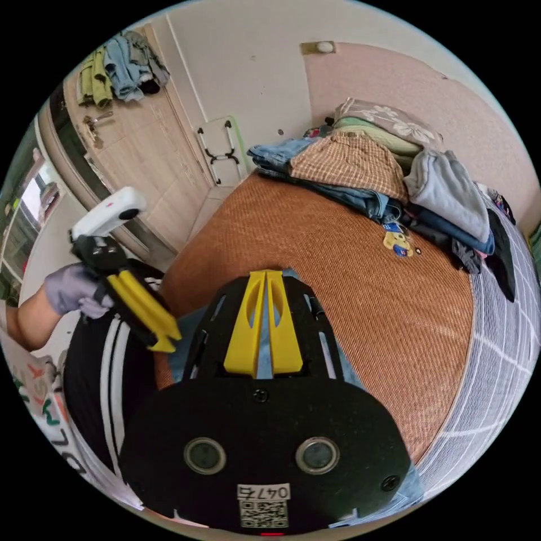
[request] What's the distance from my viewpoint to the spot at pixel x=225, y=169? (Unit: millimetres)
[reply] approx. 1199 millimetres
[request] Estimate the camera's range to the spot at pixel x=222, y=175. (Unit: millimetres)
[reply] approx. 1267 millimetres
[request] Depth of the spot at pixel x=307, y=278 from the viewer? (Unit: millimetres)
[reply] approx. 253 millimetres
